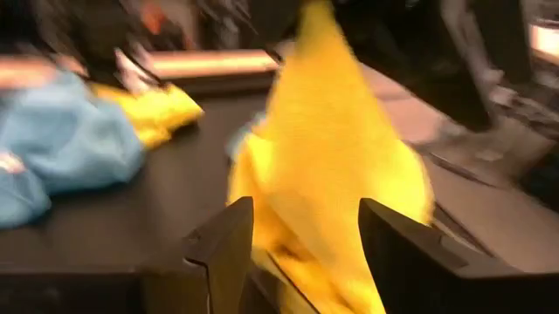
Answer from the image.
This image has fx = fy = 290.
<question>Distance the end effector must still advance to draw level with the yellow cloth at pixel (160,110)? A rough figure will do.</question>
<answer>13 inches along the approach axis.</answer>
<question>How much approach distance remains between the fingertips and the blue towel at pixel (66,130)? A rough figure will do.</question>
<answer>9 inches ahead.</answer>
<question>Looking at the image, how far left or right of the fingertips is the blue towel at pixel (66,130)? A rough figure will do.</question>
<answer>My estimate is 11 inches to the left.</answer>
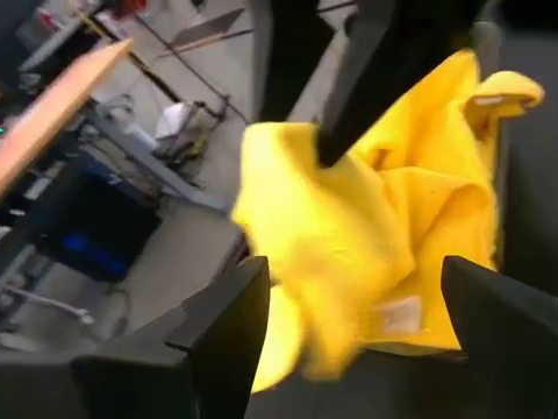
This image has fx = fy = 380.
<question>Distance the end effector must still advance to draw level with the yellow towel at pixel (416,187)? A rough figure will do.</question>
<answer>4 inches along the approach axis.</answer>
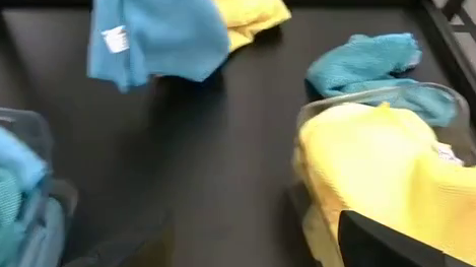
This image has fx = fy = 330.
<question>Distance the end effector must still advance to draw level with the yellow cloth at pixel (253,11)? A rough figure will do.</question>
<answer>17 inches along the approach axis.</answer>
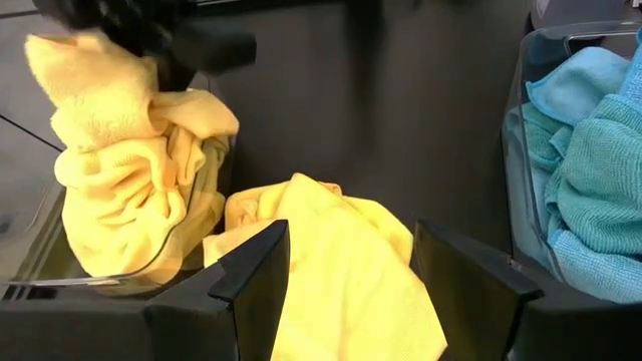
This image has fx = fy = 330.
<question>Distance the end effector must still advance to draw level with the yellow towel at pixel (141,211)? A rough figure will do.</question>
<answer>7 inches along the approach axis.</answer>
